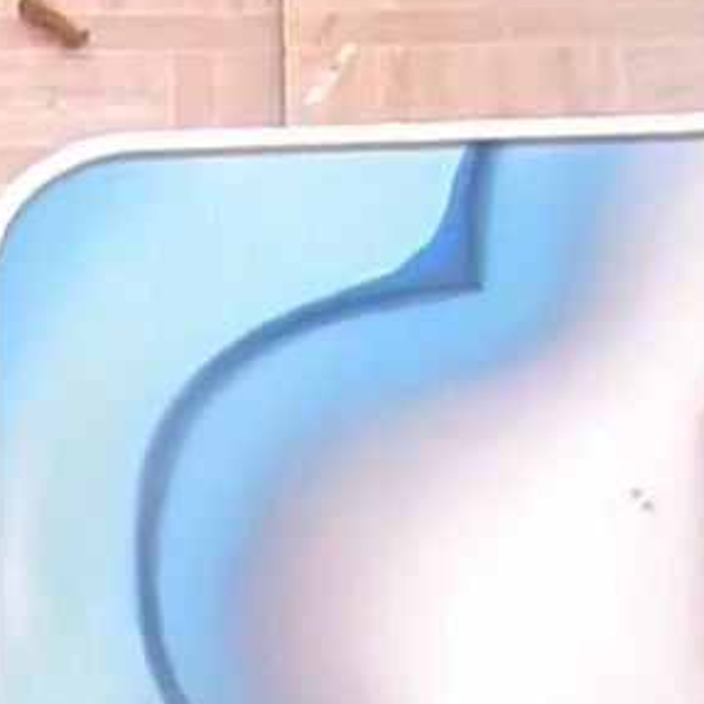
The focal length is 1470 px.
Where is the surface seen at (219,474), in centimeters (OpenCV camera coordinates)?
(-3.0, 2.8, 32.8)

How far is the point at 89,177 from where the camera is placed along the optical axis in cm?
35.2

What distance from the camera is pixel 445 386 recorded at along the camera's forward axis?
13.40 inches

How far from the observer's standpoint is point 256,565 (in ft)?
1.051

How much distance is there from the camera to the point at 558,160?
0.361 m

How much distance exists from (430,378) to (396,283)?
0.96 inches

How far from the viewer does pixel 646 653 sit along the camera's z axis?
0.319 meters

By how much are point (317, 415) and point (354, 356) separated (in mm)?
17

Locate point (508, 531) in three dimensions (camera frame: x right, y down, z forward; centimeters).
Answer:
(3.5, 4.0, 32.8)

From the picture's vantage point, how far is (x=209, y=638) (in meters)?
0.310

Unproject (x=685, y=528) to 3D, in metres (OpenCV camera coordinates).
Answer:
(0.074, 0.040, 0.331)

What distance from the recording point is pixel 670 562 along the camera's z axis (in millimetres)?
328

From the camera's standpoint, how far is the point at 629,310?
0.347m

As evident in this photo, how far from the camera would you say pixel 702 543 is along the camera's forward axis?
32.9 cm

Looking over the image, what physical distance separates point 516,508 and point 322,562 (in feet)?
0.148
